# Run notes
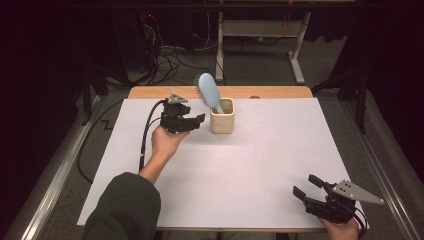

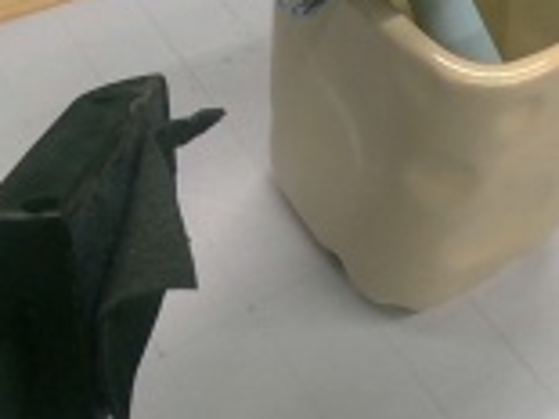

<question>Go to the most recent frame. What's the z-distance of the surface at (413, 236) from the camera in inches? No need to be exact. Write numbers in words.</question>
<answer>eight inches</answer>
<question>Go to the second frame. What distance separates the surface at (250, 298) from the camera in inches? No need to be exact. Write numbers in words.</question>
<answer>ten inches</answer>
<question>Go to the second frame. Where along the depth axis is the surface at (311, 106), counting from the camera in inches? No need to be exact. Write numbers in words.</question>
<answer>eight inches</answer>
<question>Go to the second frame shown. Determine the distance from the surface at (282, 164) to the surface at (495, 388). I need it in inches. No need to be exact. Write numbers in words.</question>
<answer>four inches</answer>
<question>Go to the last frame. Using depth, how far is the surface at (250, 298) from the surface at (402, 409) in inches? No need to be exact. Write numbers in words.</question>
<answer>two inches</answer>
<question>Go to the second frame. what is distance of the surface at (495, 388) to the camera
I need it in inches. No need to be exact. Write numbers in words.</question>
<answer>nine inches</answer>
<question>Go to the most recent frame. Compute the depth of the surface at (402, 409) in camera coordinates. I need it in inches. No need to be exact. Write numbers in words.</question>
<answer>nine inches</answer>
